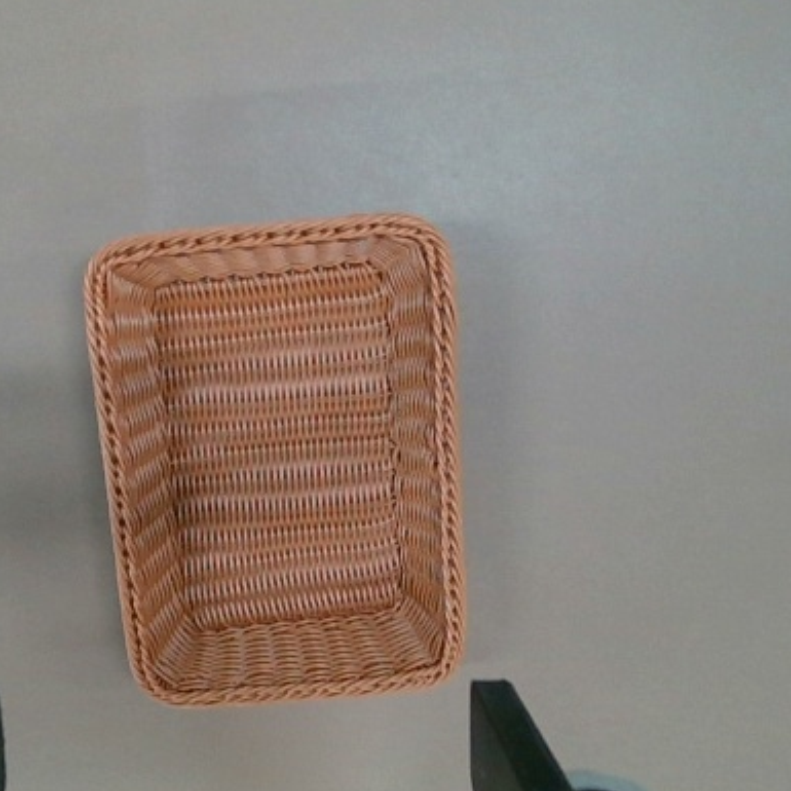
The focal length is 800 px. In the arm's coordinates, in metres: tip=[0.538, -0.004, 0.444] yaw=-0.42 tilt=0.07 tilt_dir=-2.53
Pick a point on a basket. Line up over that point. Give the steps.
Basket: at (274, 362)
Spot straight below the gripper: (292, 383)
Gap right in the picture ≈ -0.014 m
Gap up in the picture ≈ 0.016 m
Picture right, in the arm's axes = (cos(yaw), sin(yaw)) = (cos(-0.42), sin(-0.42)) = (0.913, -0.408)
Picture up, in the arm's axes = (-sin(yaw), cos(yaw)) = (0.408, 0.913)
Move = gap right × picture right + gap up × picture up = -0.014 × (0.913, -0.408) + 0.016 × (0.408, 0.913) = (-0.006, 0.020) m
Target = tip + move = (0.538, -0.004) + (-0.006, 0.020) = (0.532, 0.016) m
Length of the move = √((-0.006)² + 0.020²) = 0.021 m
Lined up already (within 0.02 m)? 0.021 ≥ 0.02, so no
